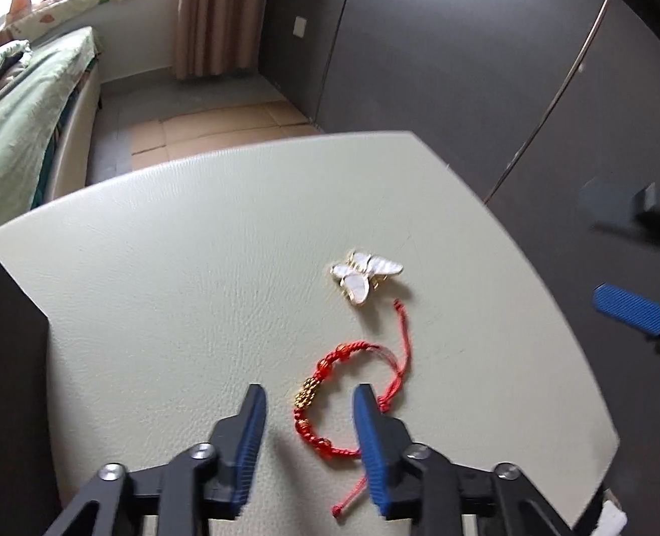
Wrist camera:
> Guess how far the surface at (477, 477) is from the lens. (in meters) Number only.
0.063
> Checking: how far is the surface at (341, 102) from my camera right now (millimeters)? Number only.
934
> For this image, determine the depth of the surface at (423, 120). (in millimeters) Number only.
682
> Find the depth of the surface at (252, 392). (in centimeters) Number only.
10.2
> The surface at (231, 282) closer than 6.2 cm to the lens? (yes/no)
No
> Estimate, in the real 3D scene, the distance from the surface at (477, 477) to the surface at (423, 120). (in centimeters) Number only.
77.3
